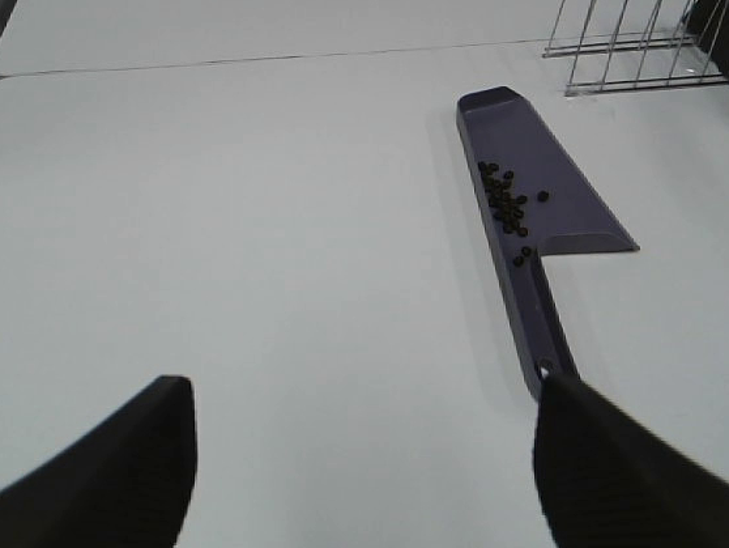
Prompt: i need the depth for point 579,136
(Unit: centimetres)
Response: Maybe 55.8 centimetres.

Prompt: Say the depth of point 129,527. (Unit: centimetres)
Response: About 9.2 centimetres from the camera.

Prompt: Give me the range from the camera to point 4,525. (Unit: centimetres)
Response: 7.2 centimetres.

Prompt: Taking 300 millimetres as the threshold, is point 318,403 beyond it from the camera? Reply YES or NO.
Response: YES

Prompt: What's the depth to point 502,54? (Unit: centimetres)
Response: The depth is 64.0 centimetres.

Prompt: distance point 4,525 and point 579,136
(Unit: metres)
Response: It comes to 0.555 metres.

